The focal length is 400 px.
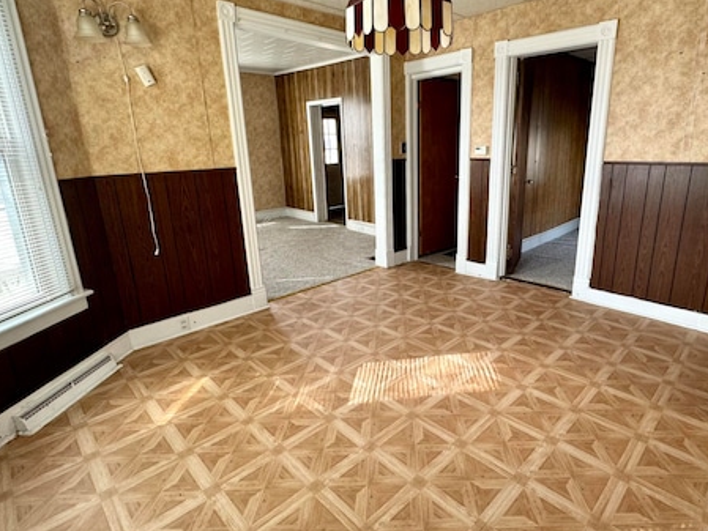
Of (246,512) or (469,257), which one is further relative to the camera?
(469,257)

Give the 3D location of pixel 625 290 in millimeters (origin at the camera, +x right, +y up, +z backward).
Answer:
(2266, -204, -3108)

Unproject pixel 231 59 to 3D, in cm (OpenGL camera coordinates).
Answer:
(-91, 158, -309)

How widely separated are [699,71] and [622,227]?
1.19 meters

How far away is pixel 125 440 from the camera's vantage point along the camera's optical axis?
2.15m

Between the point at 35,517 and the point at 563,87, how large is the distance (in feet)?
20.3

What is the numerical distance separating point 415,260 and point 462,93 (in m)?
1.95

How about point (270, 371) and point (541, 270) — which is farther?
point (541, 270)

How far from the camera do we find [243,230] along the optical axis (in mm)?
3474

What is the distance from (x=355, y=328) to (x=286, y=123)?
5418mm

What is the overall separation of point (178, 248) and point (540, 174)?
4.37 m

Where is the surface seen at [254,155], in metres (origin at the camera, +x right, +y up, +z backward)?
(-1.73, 2.02, -7.38)

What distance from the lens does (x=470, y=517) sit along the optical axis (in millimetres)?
1527

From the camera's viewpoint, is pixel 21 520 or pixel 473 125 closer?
pixel 21 520

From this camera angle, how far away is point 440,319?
10.6ft

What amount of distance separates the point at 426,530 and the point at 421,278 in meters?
2.88

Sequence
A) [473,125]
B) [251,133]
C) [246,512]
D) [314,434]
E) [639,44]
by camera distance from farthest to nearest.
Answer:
[251,133] → [473,125] → [639,44] → [314,434] → [246,512]

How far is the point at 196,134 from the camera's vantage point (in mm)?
3063

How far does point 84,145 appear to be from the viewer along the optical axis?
2.67m

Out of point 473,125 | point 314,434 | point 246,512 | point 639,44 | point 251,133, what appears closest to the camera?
point 246,512

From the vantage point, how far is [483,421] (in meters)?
2.03

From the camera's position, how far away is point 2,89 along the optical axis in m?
2.22

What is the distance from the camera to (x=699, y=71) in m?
2.44
